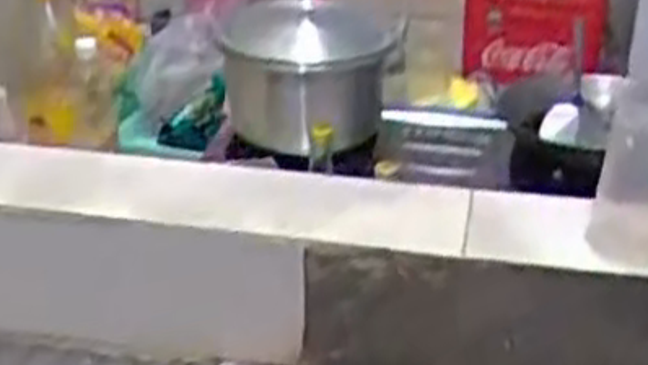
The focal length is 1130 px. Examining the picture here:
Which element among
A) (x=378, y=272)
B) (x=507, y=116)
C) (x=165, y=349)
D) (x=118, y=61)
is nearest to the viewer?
(x=378, y=272)

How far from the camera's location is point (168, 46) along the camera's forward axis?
8.007ft

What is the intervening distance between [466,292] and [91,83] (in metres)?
1.067

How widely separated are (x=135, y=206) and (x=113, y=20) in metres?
1.247

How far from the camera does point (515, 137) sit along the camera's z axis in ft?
5.762

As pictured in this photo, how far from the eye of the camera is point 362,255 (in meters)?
1.127

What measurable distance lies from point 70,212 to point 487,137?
3.023 ft

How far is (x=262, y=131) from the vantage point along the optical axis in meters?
1.920

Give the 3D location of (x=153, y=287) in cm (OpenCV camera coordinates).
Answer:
(-18.9, 11.7, 124.0)

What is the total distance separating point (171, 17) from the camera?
248.1 cm

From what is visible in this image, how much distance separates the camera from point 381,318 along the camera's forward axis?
115.5 centimetres

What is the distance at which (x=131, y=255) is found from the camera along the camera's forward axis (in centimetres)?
119.6

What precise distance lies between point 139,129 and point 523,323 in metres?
1.279

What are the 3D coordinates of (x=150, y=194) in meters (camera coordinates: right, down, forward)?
(-0.183, 0.013, 1.178)

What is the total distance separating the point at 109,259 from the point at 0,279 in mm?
141

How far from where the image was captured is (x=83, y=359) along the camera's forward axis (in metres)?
1.231

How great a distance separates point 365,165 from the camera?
1.769 meters

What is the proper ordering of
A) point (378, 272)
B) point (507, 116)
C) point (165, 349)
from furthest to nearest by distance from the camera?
point (507, 116) → point (165, 349) → point (378, 272)

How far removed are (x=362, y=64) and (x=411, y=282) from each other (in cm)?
62.8

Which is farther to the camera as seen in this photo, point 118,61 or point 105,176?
point 118,61

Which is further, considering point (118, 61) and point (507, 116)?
point (118, 61)

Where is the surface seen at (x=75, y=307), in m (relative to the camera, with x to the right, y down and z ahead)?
(-0.274, 0.138, 1.228)

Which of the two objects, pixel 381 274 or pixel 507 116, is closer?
pixel 381 274
